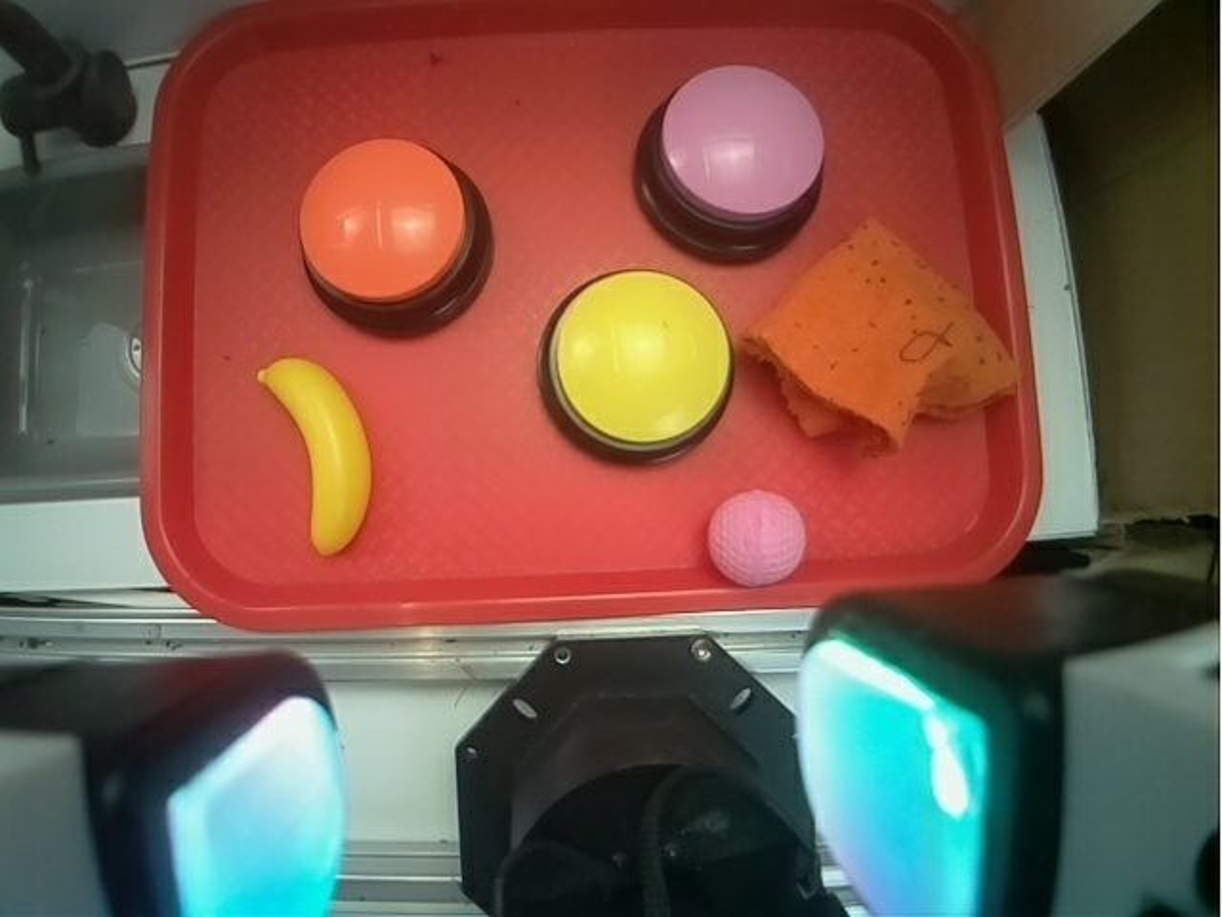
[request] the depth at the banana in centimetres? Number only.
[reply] 26.3
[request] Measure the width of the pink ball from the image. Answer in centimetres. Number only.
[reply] 4.1
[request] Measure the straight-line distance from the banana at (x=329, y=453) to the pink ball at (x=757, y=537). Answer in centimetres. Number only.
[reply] 18.3
